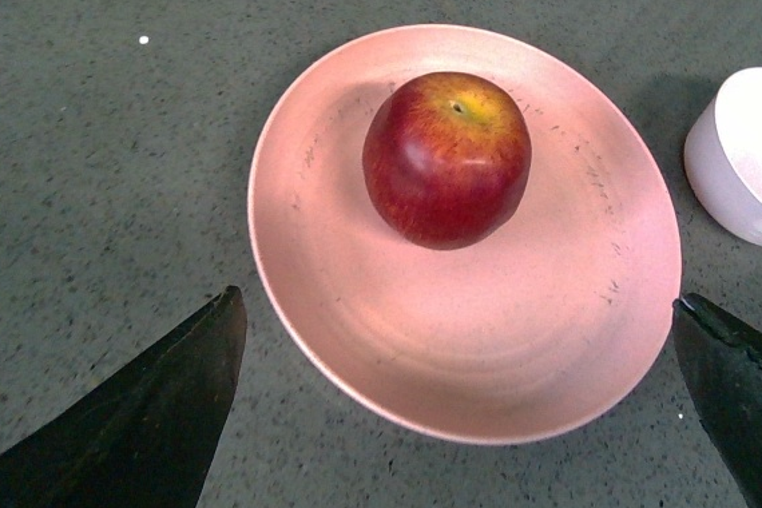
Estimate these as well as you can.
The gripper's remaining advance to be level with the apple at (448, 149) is 12.8cm.
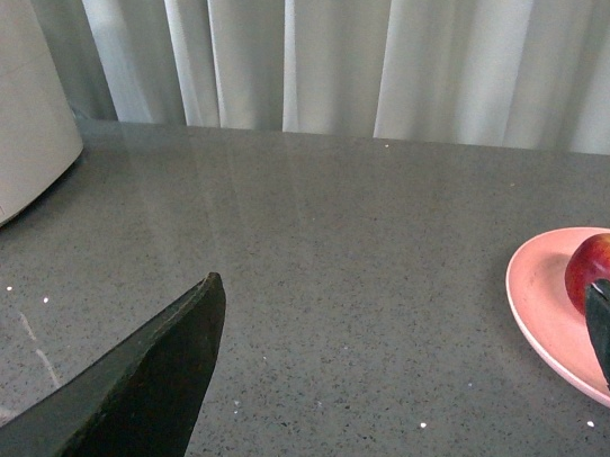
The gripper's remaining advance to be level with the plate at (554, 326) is 20.9cm.
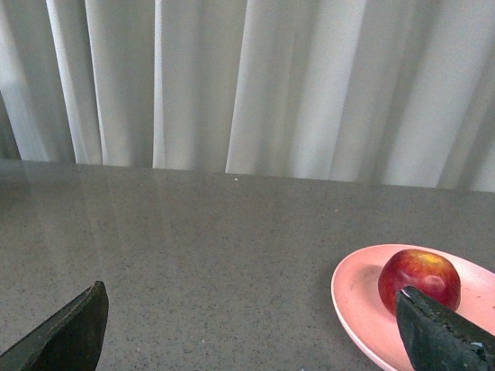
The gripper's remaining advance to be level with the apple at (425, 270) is 22.5cm.
